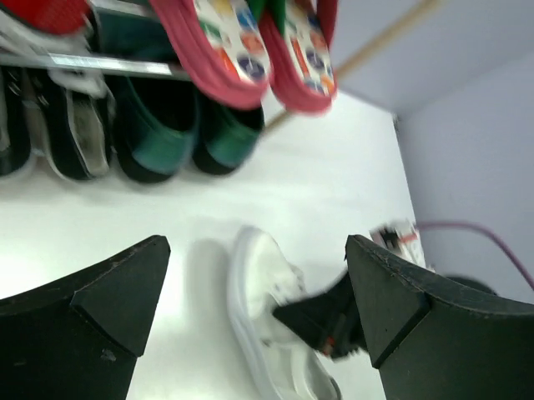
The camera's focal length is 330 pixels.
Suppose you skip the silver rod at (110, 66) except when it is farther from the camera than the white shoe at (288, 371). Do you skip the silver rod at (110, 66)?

Yes

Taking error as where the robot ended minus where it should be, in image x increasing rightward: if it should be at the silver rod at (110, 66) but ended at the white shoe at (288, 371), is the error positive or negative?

Positive

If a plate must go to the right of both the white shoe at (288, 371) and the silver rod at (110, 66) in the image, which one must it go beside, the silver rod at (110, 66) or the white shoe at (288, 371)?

The white shoe

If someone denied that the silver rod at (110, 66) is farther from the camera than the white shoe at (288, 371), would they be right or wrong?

Right

